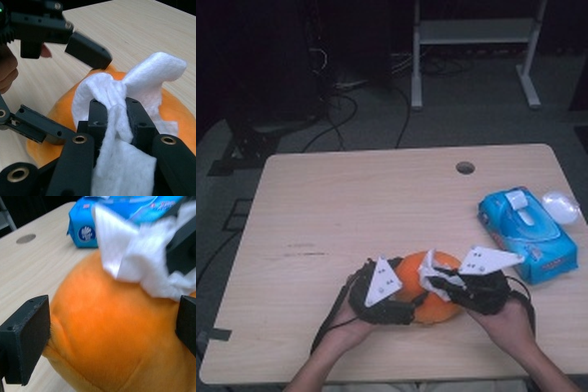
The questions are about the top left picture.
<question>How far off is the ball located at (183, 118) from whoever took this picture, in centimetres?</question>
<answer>12.8</answer>
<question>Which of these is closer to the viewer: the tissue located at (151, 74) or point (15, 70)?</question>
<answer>tissue located at (151, 74)</answer>
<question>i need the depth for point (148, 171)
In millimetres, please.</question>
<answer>64</answer>
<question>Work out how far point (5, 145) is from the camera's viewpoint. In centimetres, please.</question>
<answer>20.3</answer>
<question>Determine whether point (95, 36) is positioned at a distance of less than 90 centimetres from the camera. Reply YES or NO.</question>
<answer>YES</answer>
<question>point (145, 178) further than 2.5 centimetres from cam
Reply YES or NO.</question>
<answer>YES</answer>
